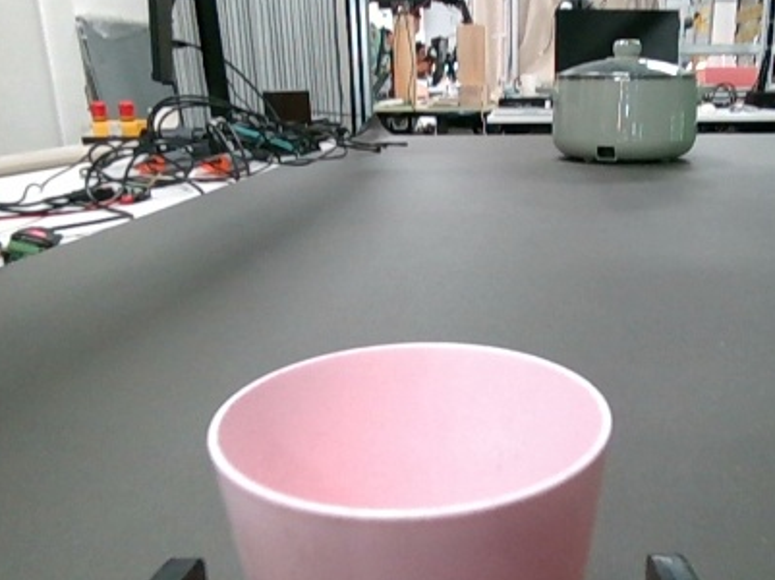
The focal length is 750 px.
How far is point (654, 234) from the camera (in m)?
0.699
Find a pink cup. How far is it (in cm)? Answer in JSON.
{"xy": [410, 486], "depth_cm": 18.2}
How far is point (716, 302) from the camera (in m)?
0.492
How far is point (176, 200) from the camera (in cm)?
97.6
